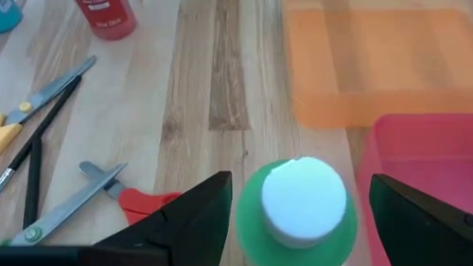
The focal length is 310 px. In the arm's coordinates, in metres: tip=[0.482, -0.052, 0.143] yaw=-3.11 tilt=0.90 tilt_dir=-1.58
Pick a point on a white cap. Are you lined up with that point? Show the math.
White cap: pixel (300, 202)
Going straight down, the gripper lands at: (304, 185)
Gap right in the image ≈ -0.003 m
Gap up in the image ≈ -0.010 m
Image right, in the arm's axes = (cos(yaw), sin(yaw)) = (cos(-3.11), sin(-3.11)) = (-1.000, -0.032)
Image up, in the arm's axes = (-sin(yaw), cos(yaw)) = (0.032, -1.000)
Move = gap right × image right + gap up × image up = -0.003 × (-1.000, -0.032) + (-0.010) × (0.032, -1.000) = (0.003, 0.010) m
Target = tip + move = (0.482, -0.052) + (0.003, 0.010) = (0.485, -0.042) m
Distance to move = √(0.003² + 0.010²) = 0.010 m
Lined up (within 0.02 m)? 0.010 < 0.02, so yes
